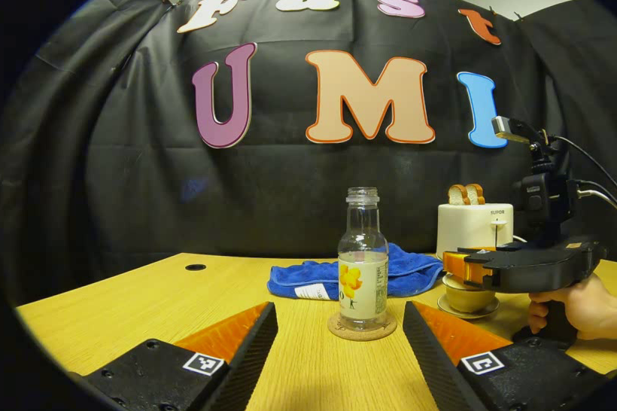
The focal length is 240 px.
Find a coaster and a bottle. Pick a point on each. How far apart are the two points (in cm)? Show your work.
Coaster: at (349, 334), depth ~ 25.7 cm
Bottle: at (362, 248), depth ~ 25.6 cm
Gap in the image plane ~ 12.9 cm
Depth gap = 25.7 - 25.6 = 0.1 cm
Total distance = sqrt(gap in the image plane**2 + depth gap**2) = sqrt(12.9**2 + 0.1**2) = 12.9 cm
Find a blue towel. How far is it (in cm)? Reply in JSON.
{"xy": [305, 279], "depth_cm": 41.8}
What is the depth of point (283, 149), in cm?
61.0
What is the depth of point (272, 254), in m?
0.64
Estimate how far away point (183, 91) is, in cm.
59.2
